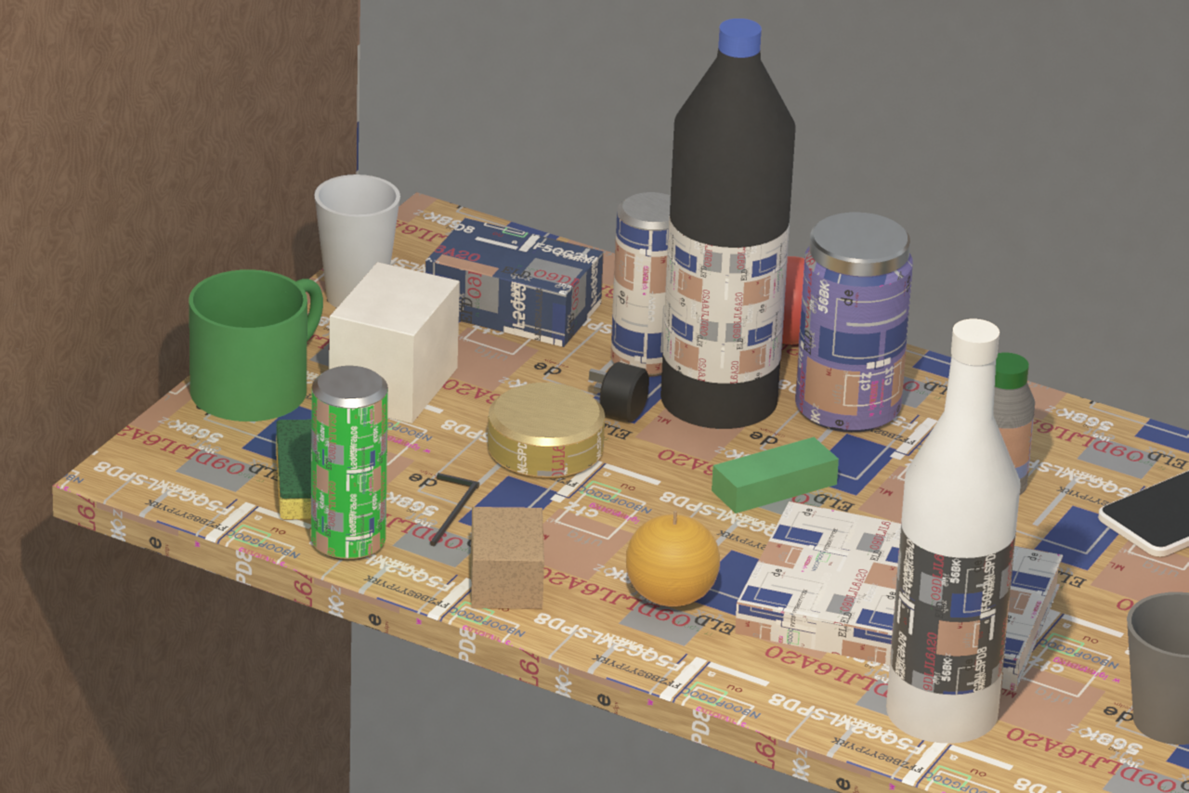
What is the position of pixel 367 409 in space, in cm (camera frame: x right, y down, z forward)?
(-15.7, 0.9, 335.2)

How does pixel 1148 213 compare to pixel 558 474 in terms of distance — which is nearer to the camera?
pixel 558 474

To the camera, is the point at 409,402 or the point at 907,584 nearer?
the point at 907,584

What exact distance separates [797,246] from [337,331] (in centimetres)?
188.0

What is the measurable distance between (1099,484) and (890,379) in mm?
172

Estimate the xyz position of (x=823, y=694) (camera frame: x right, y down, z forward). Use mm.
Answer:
(156, 203, 3300)

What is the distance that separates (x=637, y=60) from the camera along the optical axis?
18.871 ft

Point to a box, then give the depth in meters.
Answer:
[520,280], 3.665 meters

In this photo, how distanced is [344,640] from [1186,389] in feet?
4.403

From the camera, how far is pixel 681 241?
352.1 cm

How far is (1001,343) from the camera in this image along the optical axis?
5.227 meters

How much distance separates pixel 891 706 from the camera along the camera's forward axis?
327.2cm

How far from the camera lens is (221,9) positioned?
3.638 meters

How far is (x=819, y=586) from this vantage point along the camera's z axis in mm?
3366

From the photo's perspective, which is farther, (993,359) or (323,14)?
(323,14)

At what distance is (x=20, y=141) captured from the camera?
3436 mm

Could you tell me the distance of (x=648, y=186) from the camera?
5494 millimetres

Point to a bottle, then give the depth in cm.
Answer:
[727,240], 350.0 cm

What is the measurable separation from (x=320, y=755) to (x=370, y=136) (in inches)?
60.37
